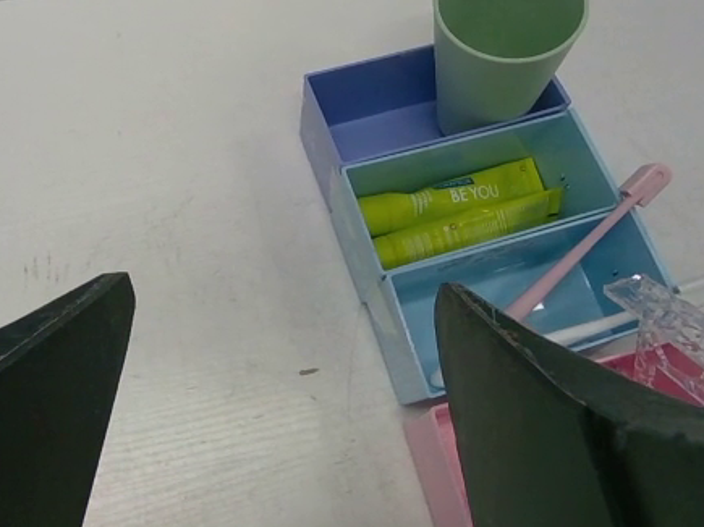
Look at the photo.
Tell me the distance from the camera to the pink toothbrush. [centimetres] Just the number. 39
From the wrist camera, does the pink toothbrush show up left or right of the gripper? right
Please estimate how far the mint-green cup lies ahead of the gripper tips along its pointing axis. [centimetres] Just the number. 29
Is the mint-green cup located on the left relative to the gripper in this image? no
